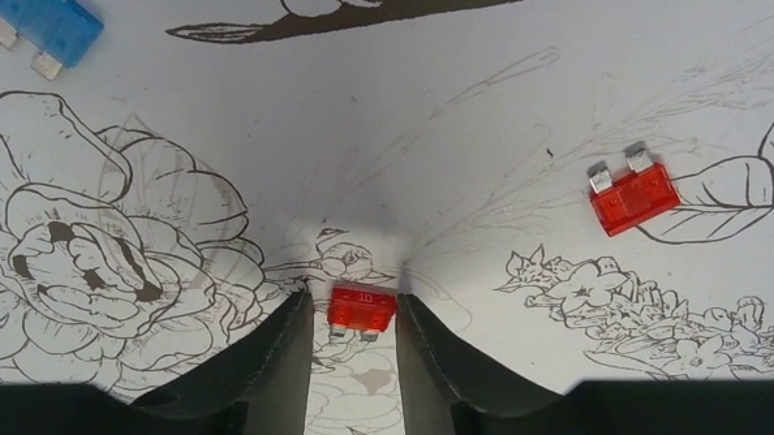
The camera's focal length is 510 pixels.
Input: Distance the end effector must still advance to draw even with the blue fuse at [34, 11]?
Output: 2.1 cm.
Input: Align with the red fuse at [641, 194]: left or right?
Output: Right.
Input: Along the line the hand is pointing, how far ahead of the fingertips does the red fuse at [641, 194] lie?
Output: 0.8 cm.
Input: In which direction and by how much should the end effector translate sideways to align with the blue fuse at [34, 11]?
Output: Left 6.0 cm.
